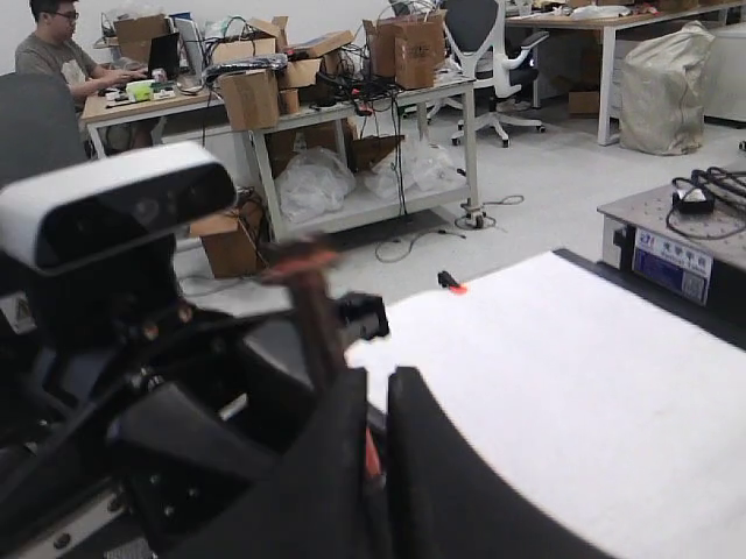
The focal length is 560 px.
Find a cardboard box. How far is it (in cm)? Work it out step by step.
Pixel: (250, 93)
Edges: (246, 73), (255, 128)
Apparent size = √((255 − 246)² + (128 − 73)²) = 56 px
Physical size ≈ 21.5 cm
Depth = focal length × physical size ÷ apparent size = 560 × 21.5 ÷ 56 = 215.0 cm
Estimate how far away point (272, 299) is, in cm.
248.8
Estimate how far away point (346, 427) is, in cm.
9.7
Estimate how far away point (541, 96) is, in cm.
481.6
